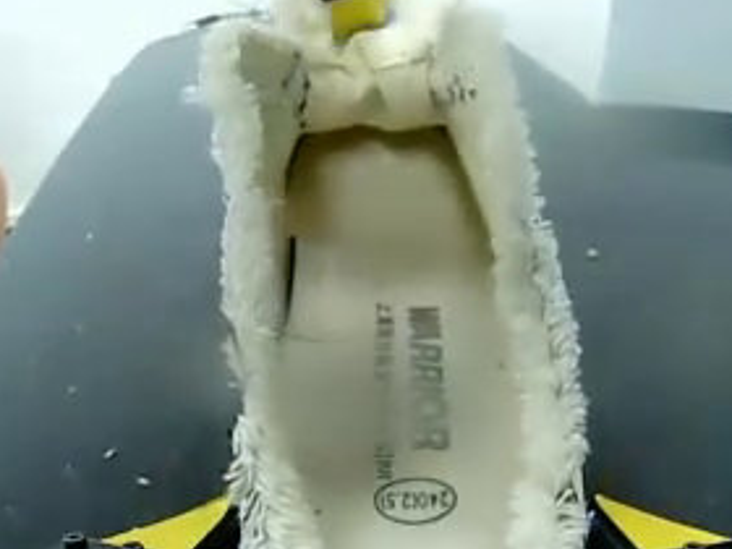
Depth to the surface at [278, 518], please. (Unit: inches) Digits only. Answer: 3.3
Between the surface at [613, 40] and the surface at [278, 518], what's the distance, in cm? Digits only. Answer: 36.4
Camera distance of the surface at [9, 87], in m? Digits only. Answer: 1.392
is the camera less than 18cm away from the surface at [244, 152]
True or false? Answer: True.
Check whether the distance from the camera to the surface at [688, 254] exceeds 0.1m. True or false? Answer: True.
